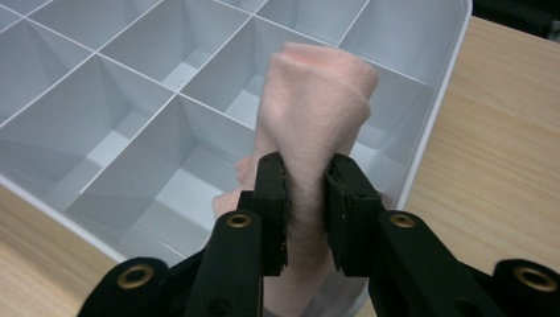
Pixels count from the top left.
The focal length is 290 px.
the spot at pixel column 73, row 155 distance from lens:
7 inches
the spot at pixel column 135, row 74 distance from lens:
7 inches
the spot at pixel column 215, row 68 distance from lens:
7 inches
